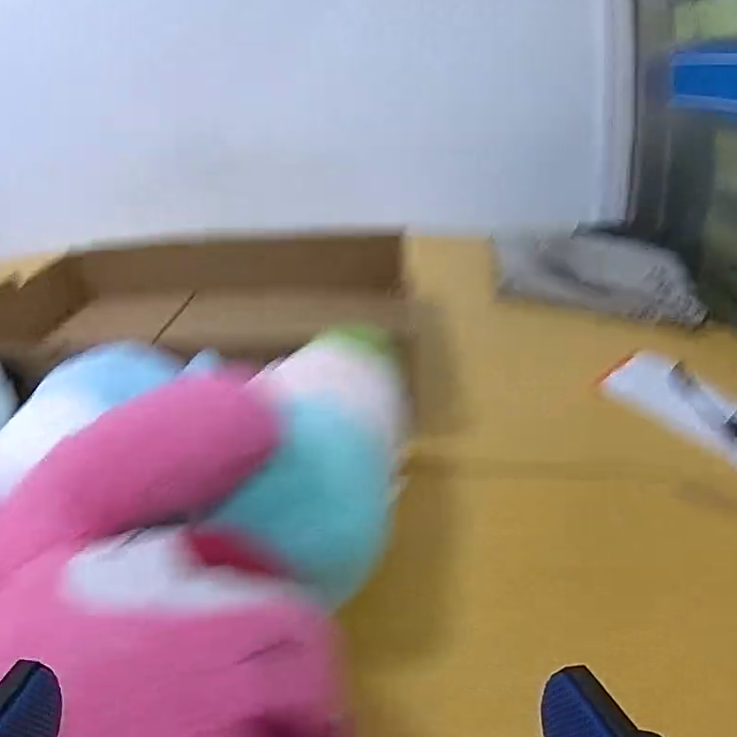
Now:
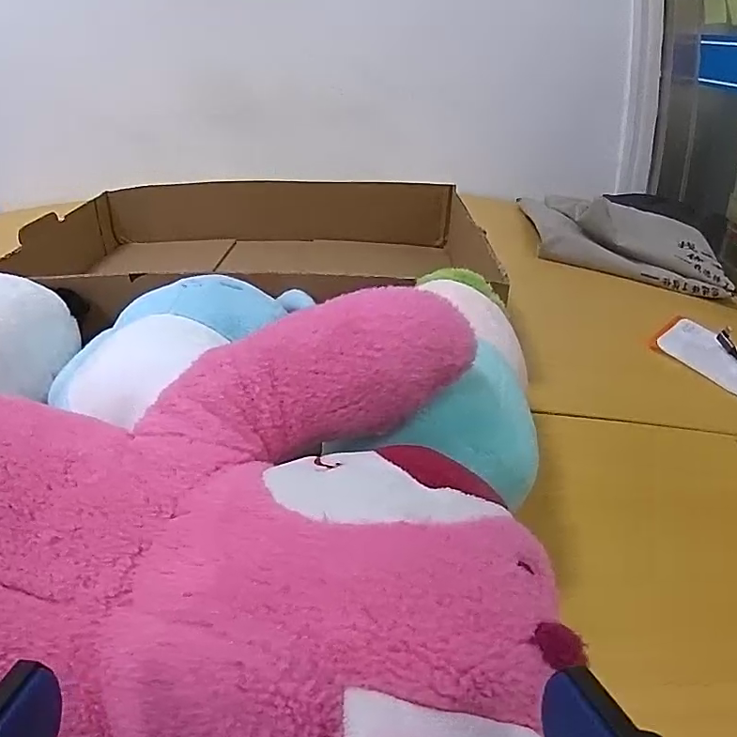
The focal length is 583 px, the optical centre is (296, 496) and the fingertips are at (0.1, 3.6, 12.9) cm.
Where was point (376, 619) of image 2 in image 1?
[104, 697]
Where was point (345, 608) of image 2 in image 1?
[83, 685]
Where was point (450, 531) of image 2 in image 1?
[191, 620]
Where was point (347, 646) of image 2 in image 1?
[76, 719]
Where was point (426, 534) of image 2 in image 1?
[169, 622]
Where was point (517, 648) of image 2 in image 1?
[220, 735]
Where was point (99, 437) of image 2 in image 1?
out of view
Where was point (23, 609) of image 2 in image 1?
out of view
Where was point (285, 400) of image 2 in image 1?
[104, 487]
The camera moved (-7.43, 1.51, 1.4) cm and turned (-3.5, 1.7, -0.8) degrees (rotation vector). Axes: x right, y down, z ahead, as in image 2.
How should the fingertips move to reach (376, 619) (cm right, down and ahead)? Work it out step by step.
Same point in image 1: (104, 697)
Lens distortion: large, but it mostly cancels out here
Corrected for the turn = (104, 697) rotated by (3.5, -1.7, 0.8) degrees = (86, 657)
Parallax in x = 86 - 376 = -290 px
Pixels from centre = 86 - 296 = -210 px
Depth = (focal length * move right - pixels from centre * move ahead) / parallax = (583 * (-7.43) - (-210) * 1.4) / (-290) = (-4331.69 - (-294)) / (-290) = -4037.69 / (-290) = 13.9 cm
Right of the camera = (x - centre x) * depth / focal length = (376 - 296) * 13.9 / 583 = 1.9 cm
Down from the camera = (y - centre y) * depth / focal length = (619 - 496) * 13.9 / 583 = 2.9 cm
Offset = (right, down, depth) - fingertips = (1.9, 2.9, 13.9) - (0.1, 3.6, 12.9) = (1.8, -0.7, 1.0) cm
Is that point where the fingertips would close? maybe
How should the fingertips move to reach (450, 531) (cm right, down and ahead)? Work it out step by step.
Same point in image 1: (191, 620)
Lens distortion: small
Corrected for the turn = (191, 620) rotated by (3.5, -1.7, 0.8) degrees = (173, 582)
Parallax in x = 173 - 450 = -277 px
Pixels from centre = 173 - 296 = -123 px
Depth = (focal length * move right - pixels from centre * move ahead) / parallax = (583 * (-7.43) - (-123) * 1.4) / (-277) = (-4331.69 - (-172.2)) / (-277) = -4159.49 / (-277) = 15.0 cm
Right of the camera = (x - centre x) * depth / focal length = (450 - 296) * 15.0 / 583 = 4.0 cm
Down from the camera = (y - centre y) * depth / focal length = (531 - 496) * 15.0 / 583 = 0.9 cm
Offset = (right, down, depth) - fingertips = (4.0, 0.9, 15.0) - (0.1, 3.6, 12.9) = (3.9, -2.7, 2.1) cm
Is that point where the fingertips would close? no
